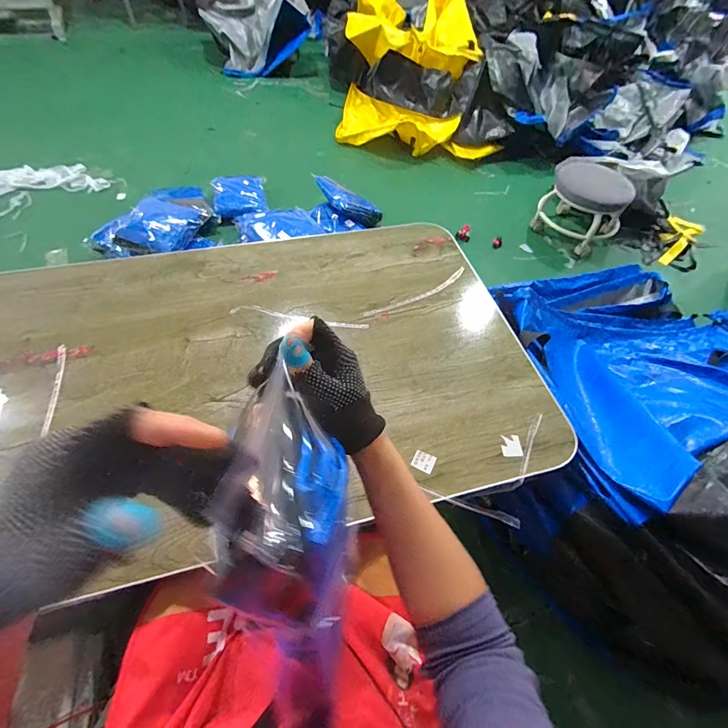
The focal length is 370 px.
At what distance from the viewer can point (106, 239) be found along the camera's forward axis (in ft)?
4.229

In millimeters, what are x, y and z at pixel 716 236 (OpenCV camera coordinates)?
(1588, -568, 1669)

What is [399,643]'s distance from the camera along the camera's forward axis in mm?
431

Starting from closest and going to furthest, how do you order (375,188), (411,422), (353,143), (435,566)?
(435,566), (411,422), (375,188), (353,143)

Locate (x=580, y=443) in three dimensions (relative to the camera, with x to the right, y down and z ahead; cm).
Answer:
(33.0, 12.2, 55.5)

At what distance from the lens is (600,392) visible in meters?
0.655

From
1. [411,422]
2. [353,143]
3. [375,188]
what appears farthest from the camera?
[353,143]

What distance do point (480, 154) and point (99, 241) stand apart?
1.765 m

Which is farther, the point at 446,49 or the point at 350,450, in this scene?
the point at 446,49

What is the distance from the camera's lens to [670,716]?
649 millimetres

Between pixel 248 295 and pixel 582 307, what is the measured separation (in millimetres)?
851

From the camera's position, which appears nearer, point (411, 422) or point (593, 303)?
point (411, 422)

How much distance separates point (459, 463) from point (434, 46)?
225.5cm

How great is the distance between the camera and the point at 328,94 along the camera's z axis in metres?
2.384

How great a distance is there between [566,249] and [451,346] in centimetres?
124.8

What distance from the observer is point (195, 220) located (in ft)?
4.505

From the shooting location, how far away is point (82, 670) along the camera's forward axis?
70.3cm

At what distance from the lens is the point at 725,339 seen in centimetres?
92.7

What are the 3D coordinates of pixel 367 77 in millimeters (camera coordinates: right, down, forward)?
(23, -1551, 2078)

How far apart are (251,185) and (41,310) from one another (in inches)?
45.31

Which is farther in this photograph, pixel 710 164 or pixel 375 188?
pixel 710 164

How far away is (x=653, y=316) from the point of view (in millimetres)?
1018

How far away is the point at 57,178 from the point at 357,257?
1596 millimetres
